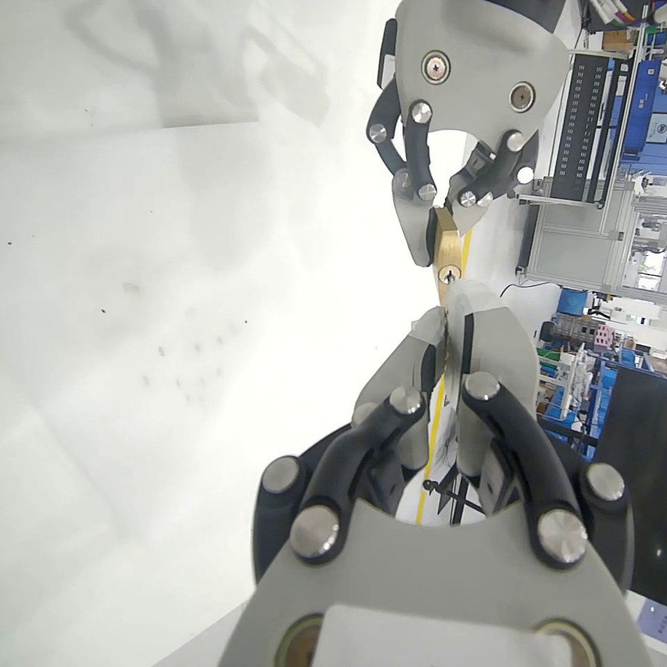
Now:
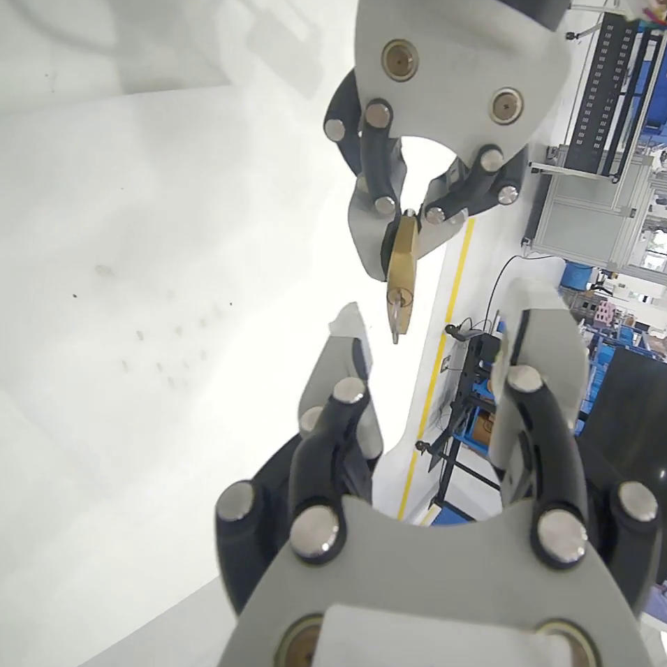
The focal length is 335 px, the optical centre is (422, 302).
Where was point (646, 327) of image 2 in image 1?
[647, 349]
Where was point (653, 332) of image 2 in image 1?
[654, 353]
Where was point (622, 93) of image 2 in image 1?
[598, 126]
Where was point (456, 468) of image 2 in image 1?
[466, 508]
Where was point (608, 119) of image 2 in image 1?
[588, 151]
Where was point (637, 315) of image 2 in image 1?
[636, 337]
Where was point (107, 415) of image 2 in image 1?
[127, 430]
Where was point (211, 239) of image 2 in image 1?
[230, 259]
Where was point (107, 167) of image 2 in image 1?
[139, 192]
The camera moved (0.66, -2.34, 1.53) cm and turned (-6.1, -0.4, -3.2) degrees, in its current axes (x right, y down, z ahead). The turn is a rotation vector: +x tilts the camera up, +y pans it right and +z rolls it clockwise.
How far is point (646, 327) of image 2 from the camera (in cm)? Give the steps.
Match in image 1: (647, 349)
Lens distortion: small
Without the rotation = (647, 349) rotated by (6.1, 0.4, 3.2) degrees = (646, 326)
Disparity in y = 326 - 327 = -1 px, too small to triangulate
Estimated depth ≈ 502.8 cm
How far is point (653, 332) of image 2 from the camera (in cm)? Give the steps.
Match in image 1: (654, 353)
Lens distortion: too large to triangulate
Estimated depth ≈ 499.5 cm
